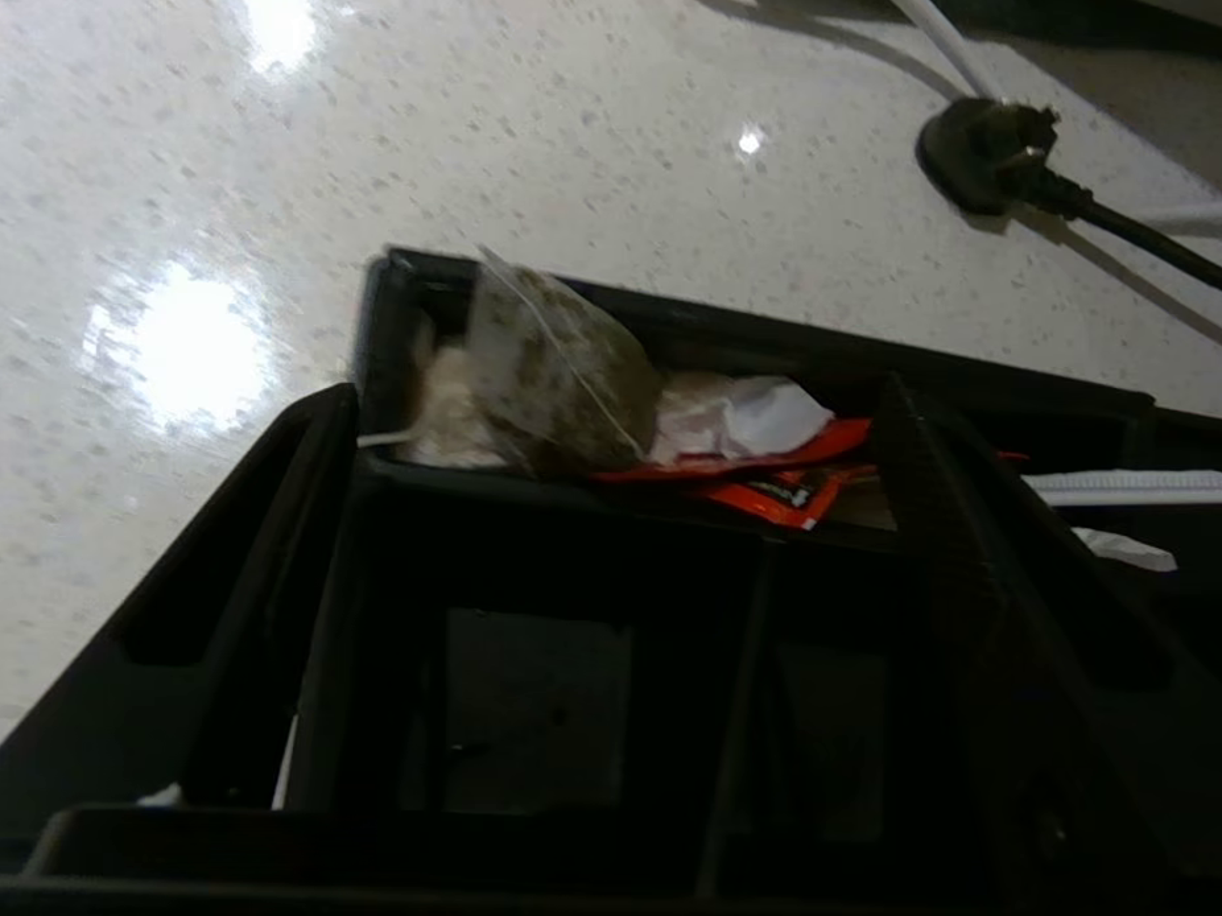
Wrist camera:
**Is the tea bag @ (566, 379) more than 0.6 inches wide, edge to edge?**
Yes.

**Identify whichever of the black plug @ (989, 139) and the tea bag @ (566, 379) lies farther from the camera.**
black plug

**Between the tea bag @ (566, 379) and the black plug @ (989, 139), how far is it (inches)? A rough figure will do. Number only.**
8

